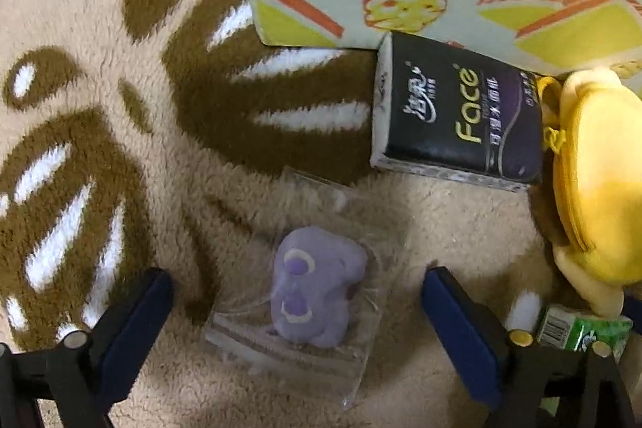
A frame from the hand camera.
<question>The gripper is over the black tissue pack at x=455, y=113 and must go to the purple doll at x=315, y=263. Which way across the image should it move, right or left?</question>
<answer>left</answer>
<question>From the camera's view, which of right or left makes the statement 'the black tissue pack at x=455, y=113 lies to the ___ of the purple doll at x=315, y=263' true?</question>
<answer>right</answer>
